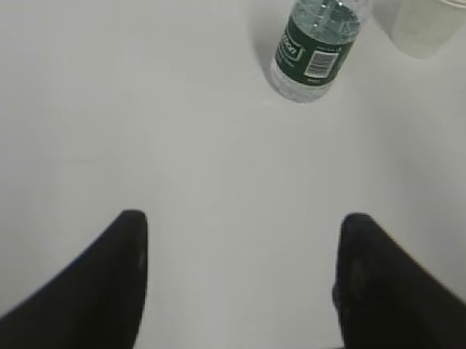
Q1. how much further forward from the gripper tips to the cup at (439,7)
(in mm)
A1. Approx. 402 mm

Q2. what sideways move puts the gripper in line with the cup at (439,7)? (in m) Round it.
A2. 0.18 m right

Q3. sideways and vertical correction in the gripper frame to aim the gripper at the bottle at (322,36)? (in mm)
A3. 63 mm right, 35 mm down

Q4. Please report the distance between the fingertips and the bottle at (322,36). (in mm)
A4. Approx. 322 mm

